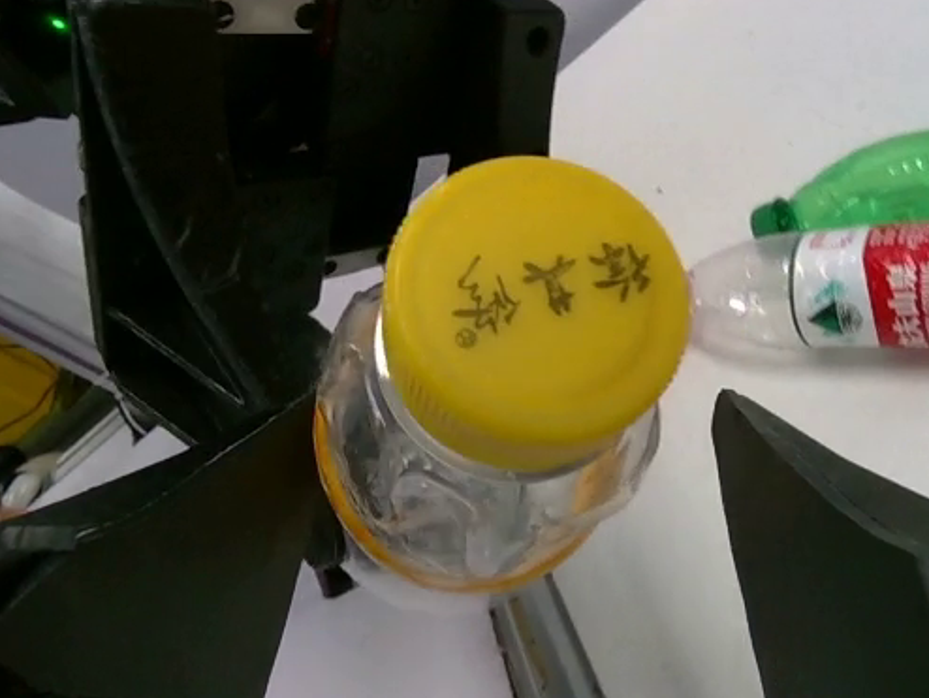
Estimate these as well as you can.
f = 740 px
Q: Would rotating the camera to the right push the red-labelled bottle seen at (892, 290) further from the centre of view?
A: no
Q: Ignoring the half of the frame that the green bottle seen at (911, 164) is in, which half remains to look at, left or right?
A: left
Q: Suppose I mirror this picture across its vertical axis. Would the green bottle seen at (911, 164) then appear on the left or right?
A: left
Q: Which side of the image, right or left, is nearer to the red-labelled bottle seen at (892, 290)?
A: right
